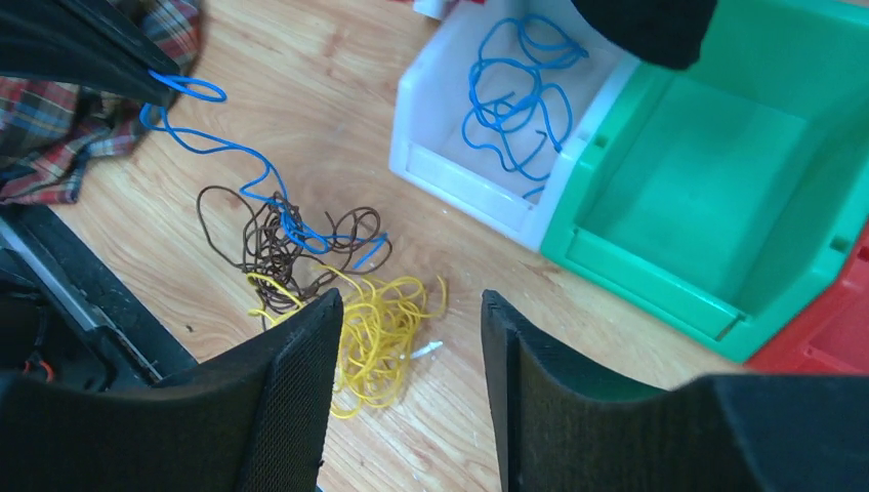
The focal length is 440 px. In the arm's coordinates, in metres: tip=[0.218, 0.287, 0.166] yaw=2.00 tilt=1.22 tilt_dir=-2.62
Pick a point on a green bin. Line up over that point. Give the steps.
Green bin: pixel (713, 209)
Where the gripper would land: (476, 350)
Error right in the picture ≈ 0.156 m
Error up in the picture ≈ 0.084 m
Picture right, in the arm's axes = (cos(yaw), sin(yaw)) = (cos(2.00), sin(2.00)) = (-0.416, 0.909)
Picture up, in the arm's axes = (-sin(yaw), cos(yaw)) = (-0.909, -0.416)
Move = error right * picture right + error up * picture up = 0.156 * (-0.416, 0.909) + 0.084 * (-0.909, -0.416) = (-0.141, 0.107) m
Goal = tip + move = (0.218, 0.287) + (-0.141, 0.107) = (0.077, 0.394) m
Length of the move = sqrt((-0.141)^2 + 0.107^2) = 0.177 m
Lined up already (within 0.02 m)? 0.177 >= 0.02, so no
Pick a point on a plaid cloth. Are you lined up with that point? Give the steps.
Plaid cloth: pixel (68, 123)
Where the gripper would land: (476, 350)
Error right in the picture ≈ -0.366 m
Error up in the picture ≈ 0.207 m
Picture right, in the arm's axes = (cos(yaw), sin(yaw)) = (cos(2.00), sin(2.00)) = (-0.416, 0.909)
Picture up, in the arm's axes = (-sin(yaw), cos(yaw)) = (-0.909, -0.416)
Move = error right * picture right + error up * picture up = -0.366 * (-0.416, 0.909) + 0.207 * (-0.909, -0.416) = (-0.036, -0.419) m
Goal = tip + move = (0.218, 0.287) + (-0.036, -0.419) = (0.182, -0.132) m
Length of the move = sqrt((-0.036)^2 + (-0.419)^2) = 0.421 m
Lined up (within 0.02 m)? 0.421 >= 0.02, so no
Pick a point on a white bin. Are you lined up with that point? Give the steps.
White bin: pixel (457, 171)
Where the gripper would land: (476, 350)
Error right in the picture ≈ -0.001 m
Error up in the picture ≈ 0.107 m
Picture right, in the arm's axes = (cos(yaw), sin(yaw)) = (cos(2.00), sin(2.00)) = (-0.416, 0.909)
Picture up, in the arm's axes = (-sin(yaw), cos(yaw)) = (-0.909, -0.416)
Move = error right * picture right + error up * picture up = -0.001 * (-0.416, 0.909) + 0.107 * (-0.909, -0.416) = (-0.097, -0.045) m
Goal = tip + move = (0.218, 0.287) + (-0.097, -0.045) = (0.121, 0.242) m
Length of the move = sqrt((-0.097)^2 + (-0.045)^2) = 0.107 m
Lined up (within 0.02 m)? 0.107 >= 0.02, so no
